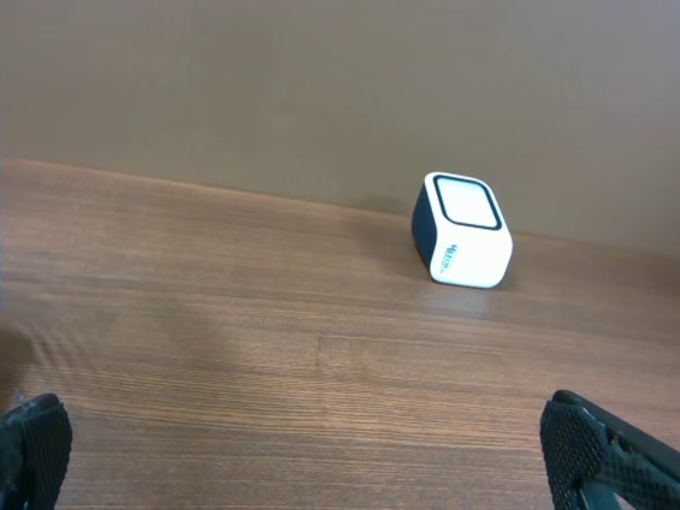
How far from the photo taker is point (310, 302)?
0.43 m

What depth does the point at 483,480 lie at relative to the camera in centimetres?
30.2

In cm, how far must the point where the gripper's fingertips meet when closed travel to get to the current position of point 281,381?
24.8

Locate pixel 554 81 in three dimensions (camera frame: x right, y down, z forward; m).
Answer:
(0.269, -0.219, 0.595)

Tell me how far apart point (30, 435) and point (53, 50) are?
0.56 m

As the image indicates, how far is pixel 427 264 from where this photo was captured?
1.744 ft

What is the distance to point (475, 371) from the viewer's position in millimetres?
399

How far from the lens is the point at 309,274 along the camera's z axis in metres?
0.47

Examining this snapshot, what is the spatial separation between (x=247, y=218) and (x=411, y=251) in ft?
0.67

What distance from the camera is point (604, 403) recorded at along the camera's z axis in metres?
0.40

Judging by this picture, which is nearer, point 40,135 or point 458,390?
point 458,390

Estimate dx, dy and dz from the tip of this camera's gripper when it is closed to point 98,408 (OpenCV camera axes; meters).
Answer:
(-0.143, 0.062, 0.180)

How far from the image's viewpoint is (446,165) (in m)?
0.64

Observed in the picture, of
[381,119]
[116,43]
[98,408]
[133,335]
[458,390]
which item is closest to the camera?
[98,408]

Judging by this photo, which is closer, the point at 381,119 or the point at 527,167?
the point at 381,119

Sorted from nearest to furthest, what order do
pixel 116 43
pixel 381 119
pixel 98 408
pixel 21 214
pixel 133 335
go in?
pixel 98 408 → pixel 133 335 → pixel 21 214 → pixel 116 43 → pixel 381 119

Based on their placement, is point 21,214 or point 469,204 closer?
point 21,214

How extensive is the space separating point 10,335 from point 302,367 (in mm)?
210

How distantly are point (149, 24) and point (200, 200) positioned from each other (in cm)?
20.2

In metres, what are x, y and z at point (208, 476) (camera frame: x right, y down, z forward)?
(-0.075, 0.126, 0.256)

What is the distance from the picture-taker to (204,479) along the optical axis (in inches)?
10.02

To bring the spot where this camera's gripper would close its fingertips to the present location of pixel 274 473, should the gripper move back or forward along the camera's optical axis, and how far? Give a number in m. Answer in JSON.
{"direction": "forward", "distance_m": 0.173}

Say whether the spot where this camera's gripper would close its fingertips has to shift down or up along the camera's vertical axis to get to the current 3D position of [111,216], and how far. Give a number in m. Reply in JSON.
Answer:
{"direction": "up", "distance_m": 0.076}

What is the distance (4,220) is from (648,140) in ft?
2.61

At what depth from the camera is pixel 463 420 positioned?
13.59 inches

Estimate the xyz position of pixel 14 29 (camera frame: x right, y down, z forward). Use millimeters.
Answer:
(-354, -247, 473)

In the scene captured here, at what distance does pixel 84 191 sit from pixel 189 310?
0.25 meters
